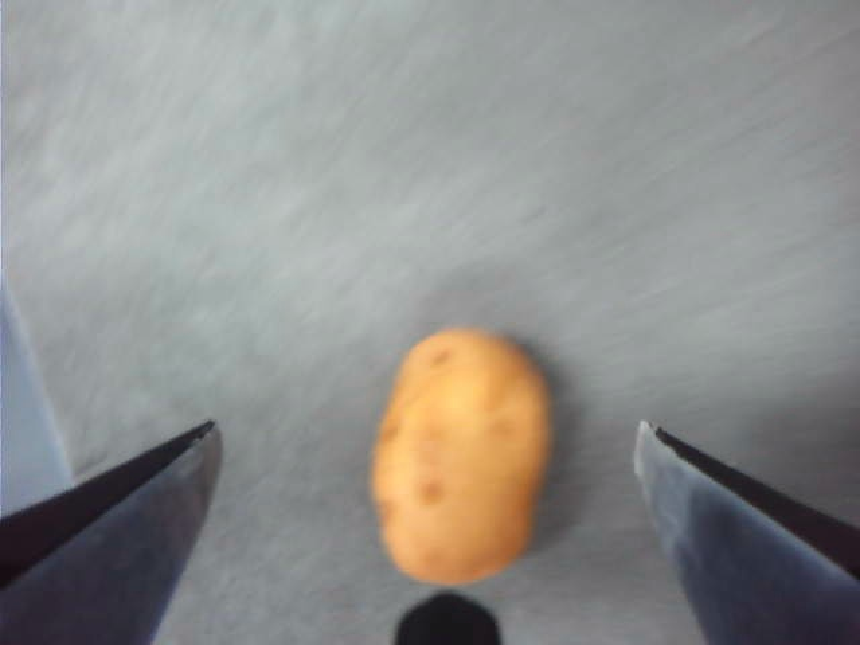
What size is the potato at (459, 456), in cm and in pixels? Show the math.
Real span ≈ 9.1 cm
Endpoints: (429, 583), (490, 333)
Apparent span = √((490 - 429)² + (583 - 333)²) = 257 px
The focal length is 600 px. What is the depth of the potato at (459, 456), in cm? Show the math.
Depth = focal length · real span / apparent span = 600 · 9.1 / 257 = 21.2 cm
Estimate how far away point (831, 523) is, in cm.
9.2
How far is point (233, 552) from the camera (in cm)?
26.1
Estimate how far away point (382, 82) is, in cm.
32.3
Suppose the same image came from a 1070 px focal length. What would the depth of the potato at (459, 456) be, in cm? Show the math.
Depth = focal length · real span / apparent span = 1070 · 9.1 / 257 = 37.9 cm
